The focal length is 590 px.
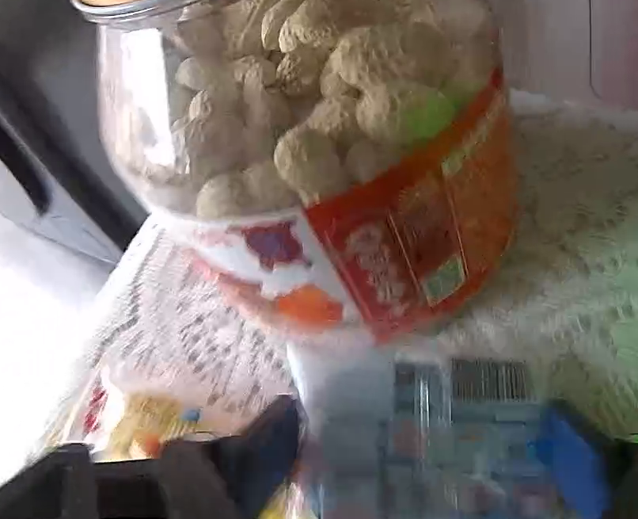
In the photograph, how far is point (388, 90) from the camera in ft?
0.387

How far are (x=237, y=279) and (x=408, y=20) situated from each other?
0.252 feet

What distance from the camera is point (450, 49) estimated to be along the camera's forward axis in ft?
0.396

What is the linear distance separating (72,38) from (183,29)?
445 mm

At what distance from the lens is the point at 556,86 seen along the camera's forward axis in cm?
57.0

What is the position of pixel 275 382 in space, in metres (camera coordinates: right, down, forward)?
(-0.014, 0.038, 0.184)

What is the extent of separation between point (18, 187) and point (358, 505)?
849 mm

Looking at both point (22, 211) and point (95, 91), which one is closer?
point (95, 91)

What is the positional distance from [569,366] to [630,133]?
9.3cm

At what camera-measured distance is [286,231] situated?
0.133 meters

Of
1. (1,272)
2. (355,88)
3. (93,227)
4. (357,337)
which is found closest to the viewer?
(355,88)

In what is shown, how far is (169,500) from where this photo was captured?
3.00 inches

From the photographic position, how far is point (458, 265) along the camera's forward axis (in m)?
0.158

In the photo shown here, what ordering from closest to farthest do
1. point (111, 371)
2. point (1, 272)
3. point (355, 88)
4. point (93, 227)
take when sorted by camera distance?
1. point (355, 88)
2. point (111, 371)
3. point (93, 227)
4. point (1, 272)

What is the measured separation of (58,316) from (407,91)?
1094 millimetres

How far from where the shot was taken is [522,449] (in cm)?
11.9

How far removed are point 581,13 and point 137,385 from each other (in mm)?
496

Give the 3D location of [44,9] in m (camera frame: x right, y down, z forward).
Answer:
(-0.258, -0.223, 0.463)

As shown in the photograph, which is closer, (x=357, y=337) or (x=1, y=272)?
(x=357, y=337)

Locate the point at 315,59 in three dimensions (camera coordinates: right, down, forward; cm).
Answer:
(-0.2, -4.1, 11.6)

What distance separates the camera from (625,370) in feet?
0.478

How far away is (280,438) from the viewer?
0.116m

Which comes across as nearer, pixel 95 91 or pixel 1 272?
pixel 95 91
